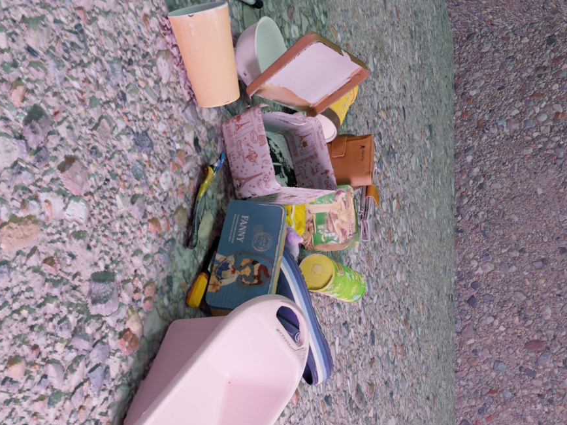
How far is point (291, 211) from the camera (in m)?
1.00
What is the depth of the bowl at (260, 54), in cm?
92.2
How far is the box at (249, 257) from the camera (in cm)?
82.9
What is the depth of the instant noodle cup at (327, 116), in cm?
112.0
